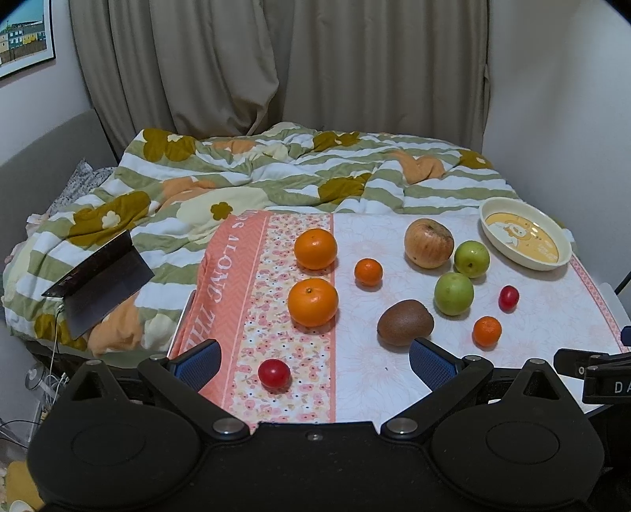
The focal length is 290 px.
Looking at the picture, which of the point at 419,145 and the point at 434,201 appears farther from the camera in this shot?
the point at 419,145

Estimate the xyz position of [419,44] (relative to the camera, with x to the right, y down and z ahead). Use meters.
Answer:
(0.518, -1.143, 1.061)

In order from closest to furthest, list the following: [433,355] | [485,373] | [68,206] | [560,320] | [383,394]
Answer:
[485,373], [433,355], [383,394], [560,320], [68,206]

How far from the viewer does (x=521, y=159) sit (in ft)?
3.298

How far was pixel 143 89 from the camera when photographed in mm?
1119

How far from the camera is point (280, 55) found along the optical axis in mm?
1125

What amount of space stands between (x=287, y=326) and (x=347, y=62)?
4.591 feet

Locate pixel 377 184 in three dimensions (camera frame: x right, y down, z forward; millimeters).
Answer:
(189, -274, 853)

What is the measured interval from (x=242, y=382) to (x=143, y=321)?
0.465 metres

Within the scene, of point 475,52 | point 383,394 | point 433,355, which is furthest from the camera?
point 475,52

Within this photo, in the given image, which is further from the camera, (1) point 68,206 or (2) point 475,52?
(2) point 475,52

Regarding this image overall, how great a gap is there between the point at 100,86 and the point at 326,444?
6.024ft

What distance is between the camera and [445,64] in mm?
1134

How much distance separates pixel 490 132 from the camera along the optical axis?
3.957ft

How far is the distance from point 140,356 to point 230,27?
4.455 ft

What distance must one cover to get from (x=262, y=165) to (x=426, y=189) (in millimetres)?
591

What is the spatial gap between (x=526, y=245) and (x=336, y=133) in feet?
3.832

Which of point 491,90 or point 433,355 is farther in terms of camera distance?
point 491,90

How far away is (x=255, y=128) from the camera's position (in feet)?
4.539

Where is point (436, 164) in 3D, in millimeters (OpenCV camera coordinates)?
(467, -425, 1016)

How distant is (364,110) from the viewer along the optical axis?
54.08 inches

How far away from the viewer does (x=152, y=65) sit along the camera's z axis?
103.0 centimetres

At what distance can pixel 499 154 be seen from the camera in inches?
46.10
